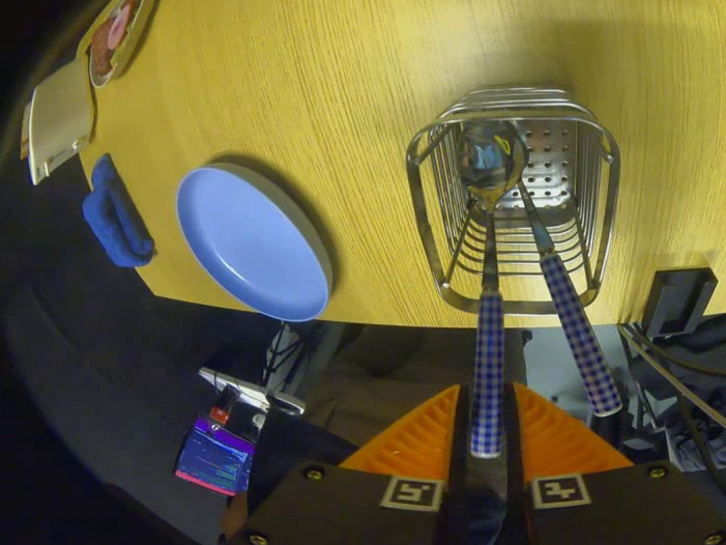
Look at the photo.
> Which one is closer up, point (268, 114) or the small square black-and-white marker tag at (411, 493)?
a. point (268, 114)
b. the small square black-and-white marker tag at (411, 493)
b.
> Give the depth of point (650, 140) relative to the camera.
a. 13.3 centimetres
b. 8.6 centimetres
a.
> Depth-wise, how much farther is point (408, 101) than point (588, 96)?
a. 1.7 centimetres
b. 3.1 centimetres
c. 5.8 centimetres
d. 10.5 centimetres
c.
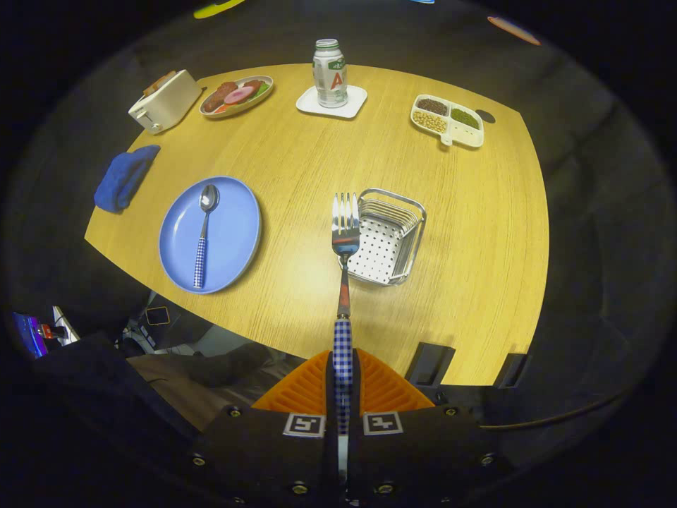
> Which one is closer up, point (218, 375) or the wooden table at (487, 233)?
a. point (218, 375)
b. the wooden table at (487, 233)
b.
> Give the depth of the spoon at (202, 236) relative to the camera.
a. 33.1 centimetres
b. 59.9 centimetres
a.
